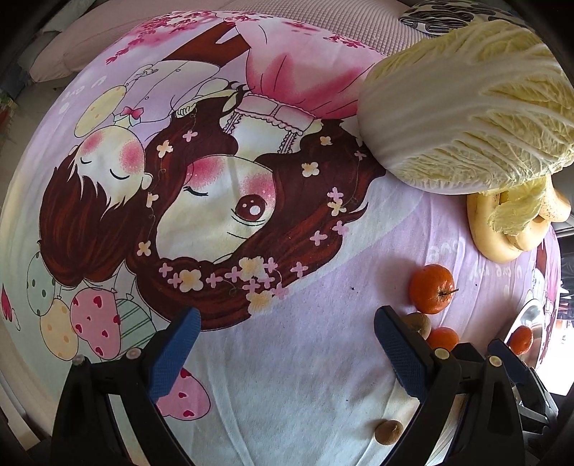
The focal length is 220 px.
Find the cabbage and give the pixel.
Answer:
(466, 118)

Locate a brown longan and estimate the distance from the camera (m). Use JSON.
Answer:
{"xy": [419, 324], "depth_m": 0.127}

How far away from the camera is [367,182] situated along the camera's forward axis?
155mm

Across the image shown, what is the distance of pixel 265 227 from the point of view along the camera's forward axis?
0.144 m

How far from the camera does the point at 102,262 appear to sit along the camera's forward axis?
0.418 ft

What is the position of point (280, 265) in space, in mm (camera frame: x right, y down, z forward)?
(-3, 12, 142)

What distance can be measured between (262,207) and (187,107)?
108 millimetres

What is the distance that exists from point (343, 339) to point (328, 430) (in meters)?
0.084

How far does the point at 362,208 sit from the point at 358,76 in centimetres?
15.5

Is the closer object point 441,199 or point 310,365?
point 310,365

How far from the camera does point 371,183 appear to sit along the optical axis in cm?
15.6

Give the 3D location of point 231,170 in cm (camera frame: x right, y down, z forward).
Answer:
(-3.8, -5.3, 14.5)

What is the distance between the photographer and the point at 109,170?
0.127m

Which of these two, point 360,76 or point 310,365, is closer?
point 310,365

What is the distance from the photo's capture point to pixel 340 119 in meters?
0.161

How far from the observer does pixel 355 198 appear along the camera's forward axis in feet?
0.499

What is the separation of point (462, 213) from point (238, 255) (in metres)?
0.208

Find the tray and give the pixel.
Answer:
[527, 315]

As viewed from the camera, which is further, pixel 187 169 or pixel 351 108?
pixel 351 108

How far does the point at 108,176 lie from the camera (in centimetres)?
12.8
